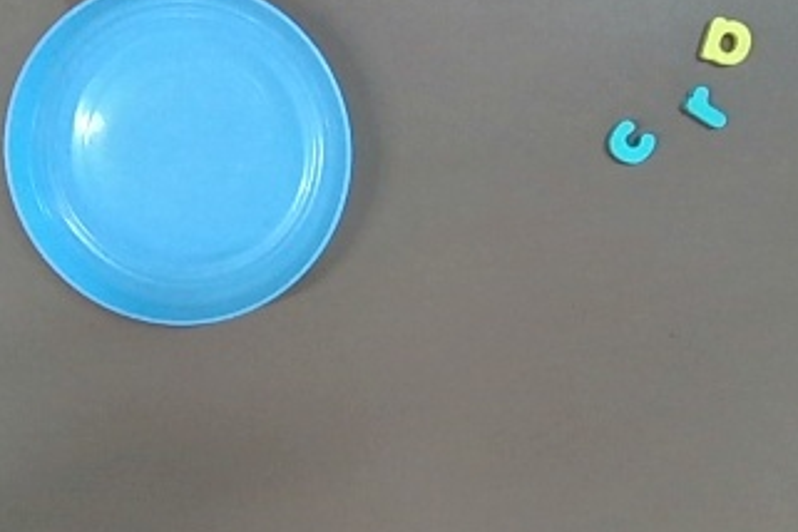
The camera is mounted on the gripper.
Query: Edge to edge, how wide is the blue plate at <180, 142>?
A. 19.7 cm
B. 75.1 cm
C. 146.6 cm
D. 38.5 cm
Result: A
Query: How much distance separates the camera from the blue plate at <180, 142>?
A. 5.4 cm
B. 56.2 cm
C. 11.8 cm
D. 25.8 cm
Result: B
